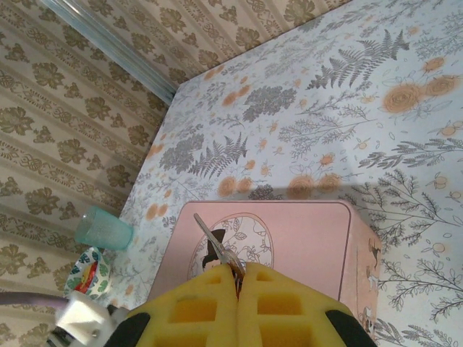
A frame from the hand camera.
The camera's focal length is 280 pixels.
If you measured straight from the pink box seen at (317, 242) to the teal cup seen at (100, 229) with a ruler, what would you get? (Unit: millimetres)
It's about 471 millimetres.
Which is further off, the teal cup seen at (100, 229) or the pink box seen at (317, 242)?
The teal cup is deeper.
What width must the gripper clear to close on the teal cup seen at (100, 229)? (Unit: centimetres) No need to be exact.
About 7 centimetres, judging by the image.
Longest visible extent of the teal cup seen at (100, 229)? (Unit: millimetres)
Best guess, 111 millimetres.
